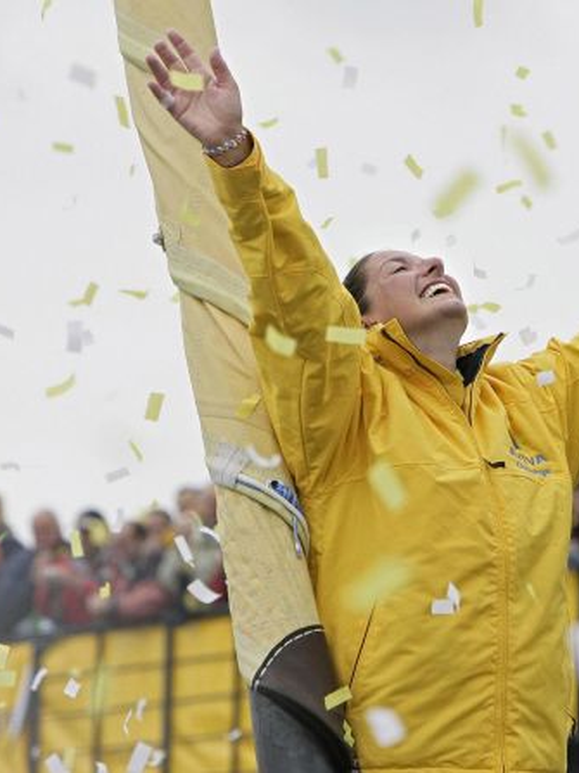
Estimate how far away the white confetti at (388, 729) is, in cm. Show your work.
Opposite edges: (376, 707), (394, 746)
Actual span ≈ 10.1 cm
Span in pixels = sqrt((394 - 376)^2 + (746 - 707)^2) = 43 px
Focal length ≈ 4030 px
Distance = focal length * actual span / span in pixels = 4030 * 10.1 / 43 = 946.6 cm
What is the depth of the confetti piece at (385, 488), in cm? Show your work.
Opposite edges: (372, 463), (403, 506)
Actual span ≈ 12.7 cm
Span in pixels = sqrt((403 - 372)^2 + (506 - 463)^2) = 53 px
Distance = focal length * actual span / span in pixels = 4030 * 12.7 / 53 = 965.7 cm
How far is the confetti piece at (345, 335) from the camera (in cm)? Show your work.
Opposite edges: (325, 334), (366, 337)
Actual span ≈ 9.5 cm
Span in pixels = sqrt((366 - 325)^2 + (337 - 334)^2) = 41 px
Distance = focal length * actual span / span in pixels = 4030 * 9.5 / 41 = 933.8 cm
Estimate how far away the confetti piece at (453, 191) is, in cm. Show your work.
Opposite edges: (475, 171), (435, 216)
Actual span ≈ 16.2 cm
Span in pixels = sqrt((475 - 435)^2 + (216 - 171)^2) = 60 px
Distance = focal length * actual span / span in pixels = 4030 * 16.2 / 60 = 1088.1 cm
